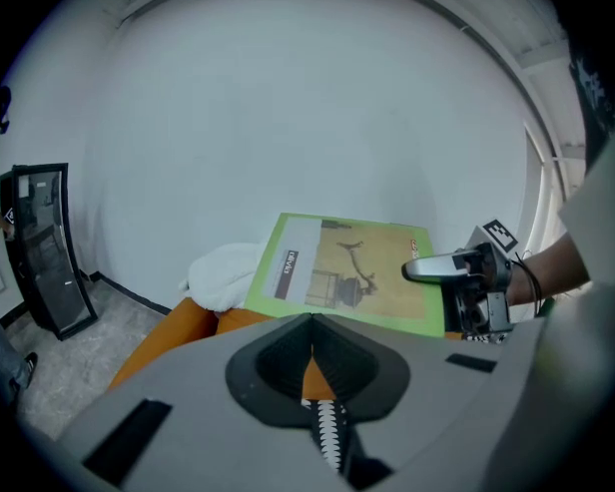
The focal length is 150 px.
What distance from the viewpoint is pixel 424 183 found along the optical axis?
0.561 meters

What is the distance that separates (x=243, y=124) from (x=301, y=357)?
734 millimetres

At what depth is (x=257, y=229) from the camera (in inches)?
24.12

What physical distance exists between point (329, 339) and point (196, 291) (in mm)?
474

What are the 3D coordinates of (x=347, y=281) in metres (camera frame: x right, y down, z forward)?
(0.050, 0.044, 0.180)

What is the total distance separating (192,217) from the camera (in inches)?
23.15

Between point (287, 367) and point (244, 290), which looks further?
point (244, 290)

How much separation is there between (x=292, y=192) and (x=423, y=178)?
601 millimetres

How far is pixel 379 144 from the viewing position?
512mm

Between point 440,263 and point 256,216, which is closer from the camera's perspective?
point 440,263

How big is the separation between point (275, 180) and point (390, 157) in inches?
19.33

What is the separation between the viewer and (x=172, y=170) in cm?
51.4

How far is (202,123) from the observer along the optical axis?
0.459 metres

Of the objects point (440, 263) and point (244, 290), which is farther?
point (244, 290)

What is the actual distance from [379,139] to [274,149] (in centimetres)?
43.3

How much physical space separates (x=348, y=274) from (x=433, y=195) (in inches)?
28.88

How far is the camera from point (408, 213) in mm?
605

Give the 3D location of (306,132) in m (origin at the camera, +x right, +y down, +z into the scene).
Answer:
(-0.005, -0.442, 0.500)

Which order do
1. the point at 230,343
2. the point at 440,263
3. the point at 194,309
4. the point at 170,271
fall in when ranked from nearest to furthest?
the point at 230,343 → the point at 440,263 → the point at 194,309 → the point at 170,271

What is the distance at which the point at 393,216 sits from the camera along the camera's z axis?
60.8cm

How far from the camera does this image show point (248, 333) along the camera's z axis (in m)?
0.074

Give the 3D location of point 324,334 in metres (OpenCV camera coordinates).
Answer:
(0.011, 0.056, 0.088)

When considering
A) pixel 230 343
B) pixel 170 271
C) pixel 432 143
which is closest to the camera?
pixel 230 343
